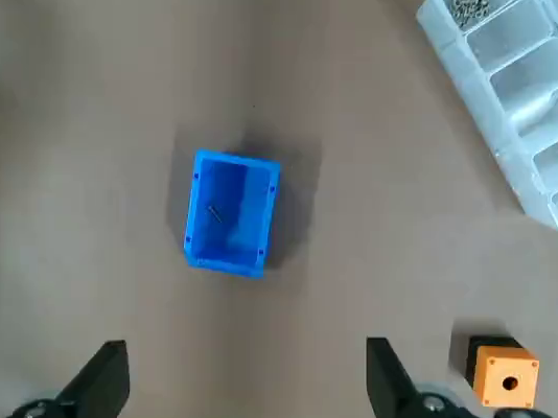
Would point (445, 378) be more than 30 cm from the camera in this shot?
yes
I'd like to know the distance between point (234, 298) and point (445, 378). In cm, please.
Approximately 35.9 cm.
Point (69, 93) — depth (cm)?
60.1 cm or so.
